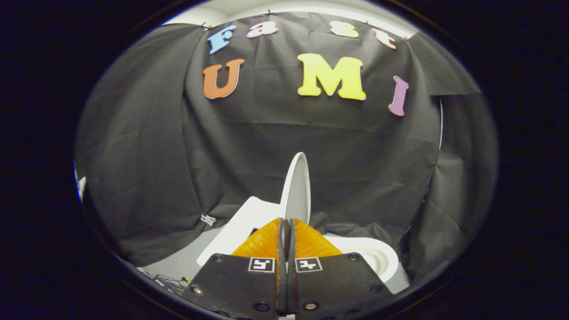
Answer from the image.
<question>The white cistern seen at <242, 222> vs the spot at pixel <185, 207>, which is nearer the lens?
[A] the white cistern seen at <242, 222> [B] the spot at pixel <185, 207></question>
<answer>[A]</answer>
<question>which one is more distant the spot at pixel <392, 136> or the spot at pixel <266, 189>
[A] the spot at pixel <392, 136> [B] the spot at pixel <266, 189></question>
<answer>[B]</answer>
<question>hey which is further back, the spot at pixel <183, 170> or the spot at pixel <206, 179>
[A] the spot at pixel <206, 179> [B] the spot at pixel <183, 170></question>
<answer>[A]</answer>
